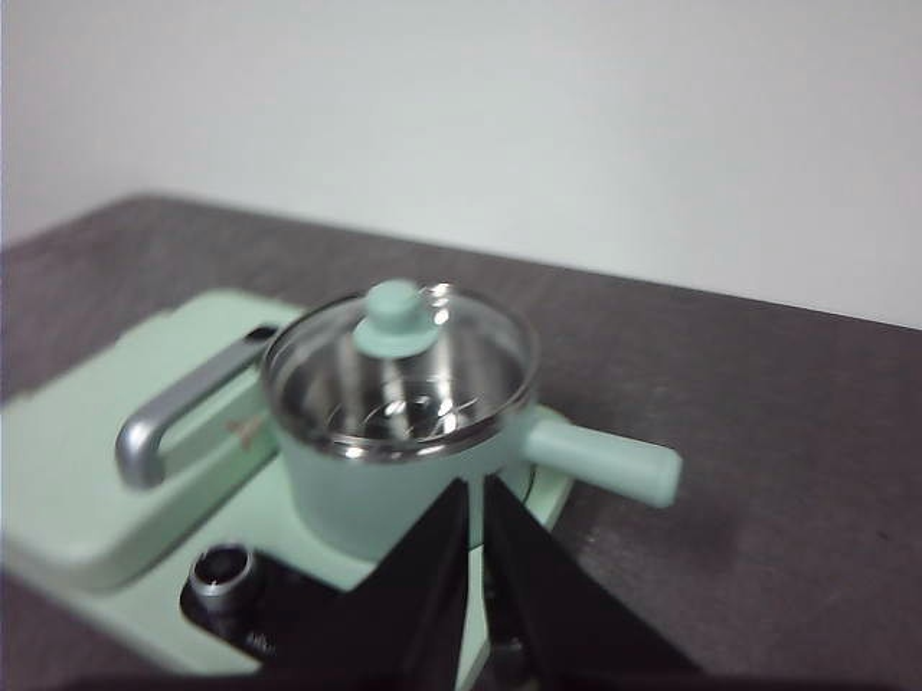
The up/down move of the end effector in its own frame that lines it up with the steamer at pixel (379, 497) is 4.8 inches down.
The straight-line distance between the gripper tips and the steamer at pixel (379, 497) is 8.7 inches.
